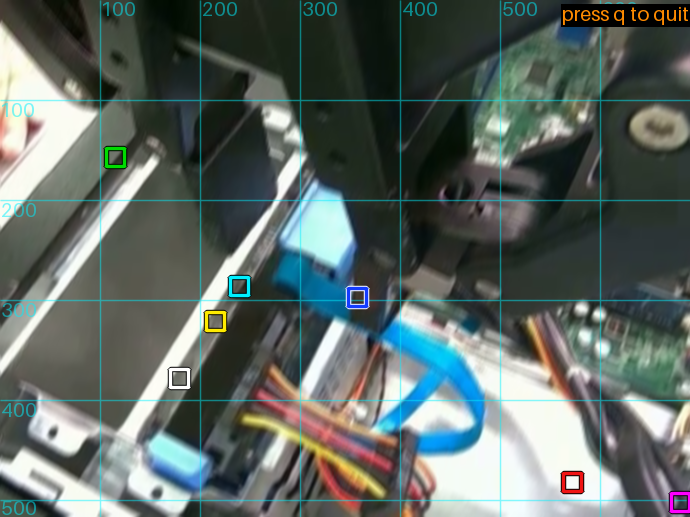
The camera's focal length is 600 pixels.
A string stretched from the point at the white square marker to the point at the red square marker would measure 8.6 inches.
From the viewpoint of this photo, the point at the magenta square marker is 7.9 inches away.
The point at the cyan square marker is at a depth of 7.6 inches.
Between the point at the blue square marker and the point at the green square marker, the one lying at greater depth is the point at the green square marker.
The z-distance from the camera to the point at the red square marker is 11.9 inches.
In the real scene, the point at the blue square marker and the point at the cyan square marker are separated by 2.6 inches, point to point.
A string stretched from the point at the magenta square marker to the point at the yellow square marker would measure 6.4 inches.
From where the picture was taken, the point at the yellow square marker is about 7.4 inches away.
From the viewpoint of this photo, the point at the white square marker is 7.1 inches away.
